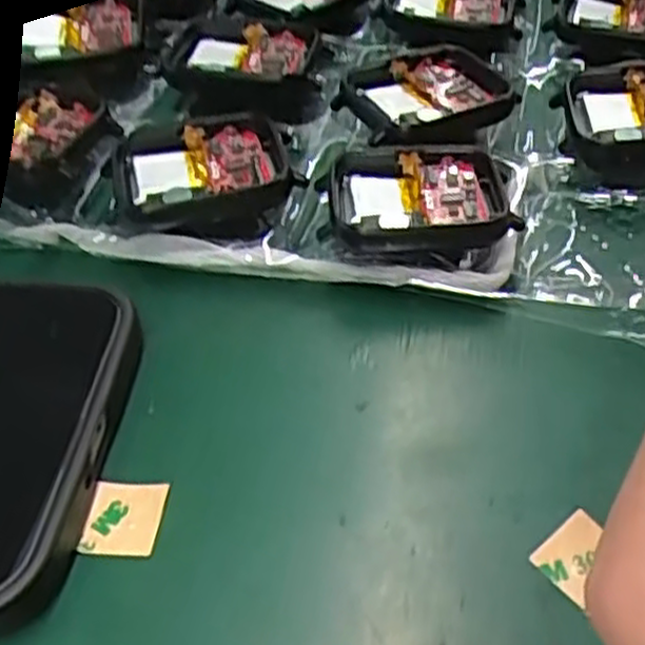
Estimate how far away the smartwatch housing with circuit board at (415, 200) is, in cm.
21.0
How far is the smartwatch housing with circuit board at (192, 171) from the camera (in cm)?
21.6
